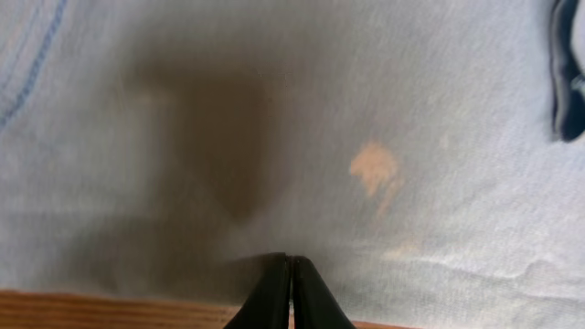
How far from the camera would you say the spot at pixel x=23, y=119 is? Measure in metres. The camera sees the spot at pixel x=23, y=119 at a depth of 0.081 metres.
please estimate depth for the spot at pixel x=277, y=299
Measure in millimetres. From the viewpoint of this photo, the spot at pixel x=277, y=299 is 67 millimetres away.
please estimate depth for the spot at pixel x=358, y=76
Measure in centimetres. Looking through the camera, the spot at pixel x=358, y=76 is about 8.2 centimetres away.
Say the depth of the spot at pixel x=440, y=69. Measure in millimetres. Relative to the camera, the spot at pixel x=440, y=69 sits at a depth of 83 millimetres.
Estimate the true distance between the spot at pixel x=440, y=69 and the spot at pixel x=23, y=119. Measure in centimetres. A straight line from the spot at pixel x=440, y=69 to the spot at pixel x=23, y=119 would be 11.7 centimetres long.
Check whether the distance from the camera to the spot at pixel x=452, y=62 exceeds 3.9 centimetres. yes
